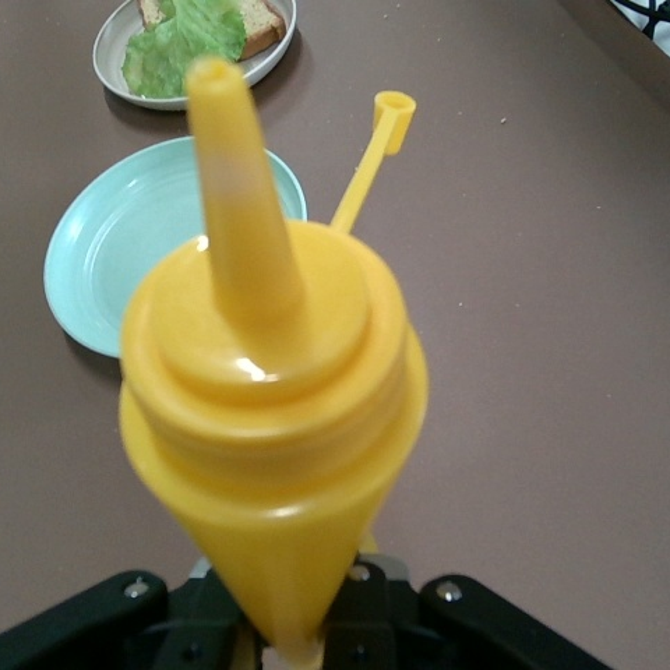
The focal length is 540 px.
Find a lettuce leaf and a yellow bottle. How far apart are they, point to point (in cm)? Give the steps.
Lettuce leaf: pixel (197, 28), depth ≈ 48.0 cm
Yellow bottle: pixel (275, 390), depth ≈ 6.2 cm
Difference in the image plane ≈ 31.0 cm
Depth difference = 48.0 - 6.2 = 41.8 cm
Total distance = sqrt(difference in the image plane^2 + depth difference^2) = sqrt(31.0^2 + 41.8^2) = 52.0 cm
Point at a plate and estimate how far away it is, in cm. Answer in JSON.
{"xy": [138, 210], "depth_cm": 43.8}
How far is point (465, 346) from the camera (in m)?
0.353
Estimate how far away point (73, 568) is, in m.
0.325
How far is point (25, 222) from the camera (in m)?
0.462
